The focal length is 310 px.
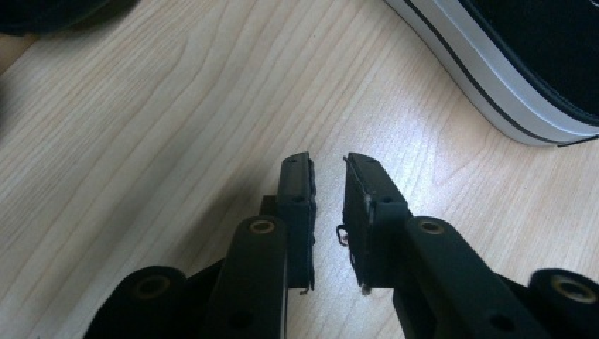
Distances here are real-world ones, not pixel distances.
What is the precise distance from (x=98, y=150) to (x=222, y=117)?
0.169 ft

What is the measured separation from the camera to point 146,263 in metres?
0.12

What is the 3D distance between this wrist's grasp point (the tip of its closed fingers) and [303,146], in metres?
0.03

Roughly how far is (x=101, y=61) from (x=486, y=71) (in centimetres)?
16.7

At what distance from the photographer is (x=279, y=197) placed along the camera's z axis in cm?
7.9

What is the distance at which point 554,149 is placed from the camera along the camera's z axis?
0.15 m

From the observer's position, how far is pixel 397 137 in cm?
14.3

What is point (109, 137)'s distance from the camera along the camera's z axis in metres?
0.12

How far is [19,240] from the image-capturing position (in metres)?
0.12

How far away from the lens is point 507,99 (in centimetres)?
13.4

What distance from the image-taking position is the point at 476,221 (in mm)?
141

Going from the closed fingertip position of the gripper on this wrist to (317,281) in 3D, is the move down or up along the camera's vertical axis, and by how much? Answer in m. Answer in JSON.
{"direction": "down", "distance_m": 0.039}

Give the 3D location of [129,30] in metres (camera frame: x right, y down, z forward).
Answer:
(-0.075, -0.061, 0.133)

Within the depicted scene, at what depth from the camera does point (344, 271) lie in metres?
0.13

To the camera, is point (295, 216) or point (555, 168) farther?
point (555, 168)

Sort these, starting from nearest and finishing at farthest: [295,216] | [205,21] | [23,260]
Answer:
1. [295,216]
2. [23,260]
3. [205,21]

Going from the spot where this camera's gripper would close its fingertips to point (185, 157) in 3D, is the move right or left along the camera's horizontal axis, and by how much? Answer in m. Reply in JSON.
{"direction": "left", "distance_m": 0.057}

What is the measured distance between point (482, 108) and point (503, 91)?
0.01 m

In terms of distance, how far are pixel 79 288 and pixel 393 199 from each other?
0.391 ft

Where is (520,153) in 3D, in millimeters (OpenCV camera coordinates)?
(109, -8, 151)

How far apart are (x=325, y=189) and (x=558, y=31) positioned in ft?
0.36

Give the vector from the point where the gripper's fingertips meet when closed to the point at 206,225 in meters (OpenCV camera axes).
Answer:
(-0.047, 0.015, 0.011)

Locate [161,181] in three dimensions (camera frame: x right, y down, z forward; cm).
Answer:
(-5.6, 0.5, 12.5)

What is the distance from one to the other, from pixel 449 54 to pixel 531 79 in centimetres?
3.6

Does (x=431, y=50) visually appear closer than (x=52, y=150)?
No

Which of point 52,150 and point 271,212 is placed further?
point 52,150

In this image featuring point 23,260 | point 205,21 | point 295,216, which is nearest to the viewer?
point 295,216
